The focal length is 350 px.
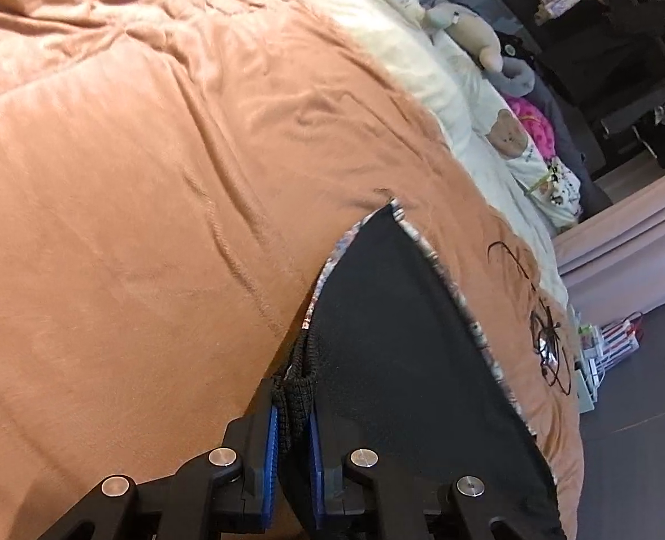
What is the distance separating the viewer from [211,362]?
191mm

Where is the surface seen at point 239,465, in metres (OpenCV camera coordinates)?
(-0.020, 0.045, 0.070)

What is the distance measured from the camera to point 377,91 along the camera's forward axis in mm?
569

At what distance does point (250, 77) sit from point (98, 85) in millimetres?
168

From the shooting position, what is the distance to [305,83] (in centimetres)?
40.0

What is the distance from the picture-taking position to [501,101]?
117.5 cm

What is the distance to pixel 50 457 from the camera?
0.11m

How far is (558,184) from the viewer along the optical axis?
128.0 cm

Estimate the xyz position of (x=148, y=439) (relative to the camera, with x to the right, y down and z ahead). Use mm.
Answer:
(-92, 86, 147)

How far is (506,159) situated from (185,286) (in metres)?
1.43

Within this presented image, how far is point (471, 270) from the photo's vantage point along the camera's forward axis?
48.5cm

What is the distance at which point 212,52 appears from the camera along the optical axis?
31.4 centimetres

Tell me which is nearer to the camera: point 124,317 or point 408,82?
point 124,317

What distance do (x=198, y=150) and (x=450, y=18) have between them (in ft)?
4.14

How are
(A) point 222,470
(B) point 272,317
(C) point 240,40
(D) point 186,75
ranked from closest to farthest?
(A) point 222,470 → (B) point 272,317 → (D) point 186,75 → (C) point 240,40

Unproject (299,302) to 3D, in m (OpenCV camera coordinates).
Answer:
(-0.024, 0.024, 0.259)

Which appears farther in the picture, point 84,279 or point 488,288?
point 488,288

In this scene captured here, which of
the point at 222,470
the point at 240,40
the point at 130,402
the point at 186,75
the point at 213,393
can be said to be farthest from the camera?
the point at 240,40

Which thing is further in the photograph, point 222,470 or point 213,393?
point 213,393

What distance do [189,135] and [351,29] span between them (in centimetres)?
52.4

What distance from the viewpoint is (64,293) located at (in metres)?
0.15

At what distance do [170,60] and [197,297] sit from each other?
0.810 feet

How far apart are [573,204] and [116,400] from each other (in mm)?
1721
